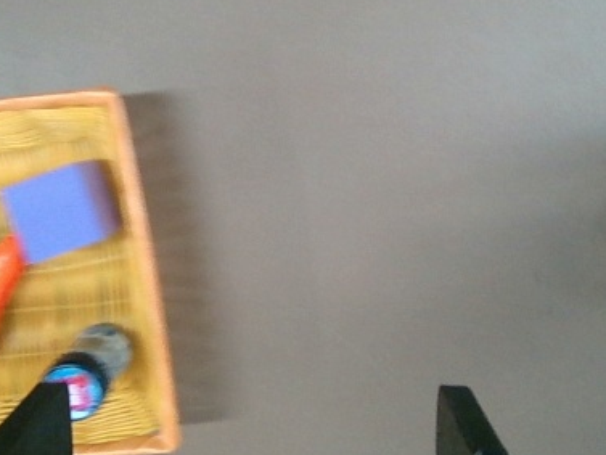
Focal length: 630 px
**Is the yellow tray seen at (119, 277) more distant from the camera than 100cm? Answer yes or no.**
No

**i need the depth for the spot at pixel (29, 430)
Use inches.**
I'd estimate 5.1in.

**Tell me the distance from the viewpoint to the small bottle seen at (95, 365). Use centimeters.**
Roughly 46.3cm.

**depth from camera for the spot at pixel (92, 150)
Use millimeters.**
It's 505mm away.

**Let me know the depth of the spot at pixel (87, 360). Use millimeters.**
Roughly 462mm.

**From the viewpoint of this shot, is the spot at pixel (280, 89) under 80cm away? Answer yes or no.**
Yes

